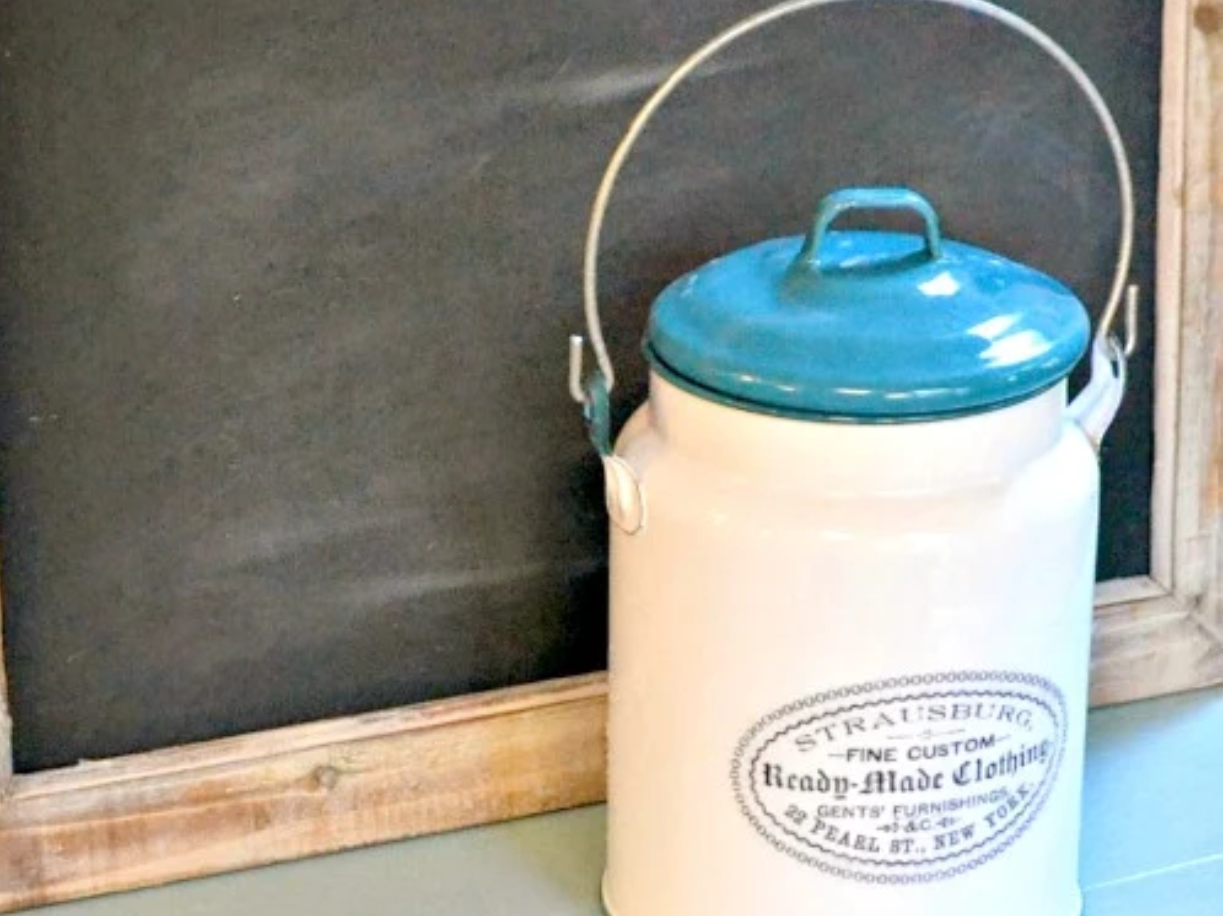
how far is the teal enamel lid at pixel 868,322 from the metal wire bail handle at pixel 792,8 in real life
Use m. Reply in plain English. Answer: A string stretched from the metal wire bail handle at pixel 792,8 to the teal enamel lid at pixel 868,322 would measure 0.11 metres.
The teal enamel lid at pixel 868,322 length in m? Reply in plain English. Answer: A ruler laid along the teal enamel lid at pixel 868,322 would read about 0.13 metres.
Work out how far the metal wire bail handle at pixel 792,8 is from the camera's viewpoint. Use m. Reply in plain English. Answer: The metal wire bail handle at pixel 792,8 is at a depth of 1.33 metres.
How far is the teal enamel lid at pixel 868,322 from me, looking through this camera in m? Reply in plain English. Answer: The teal enamel lid at pixel 868,322 lies at roughly 1.30 metres from the camera.
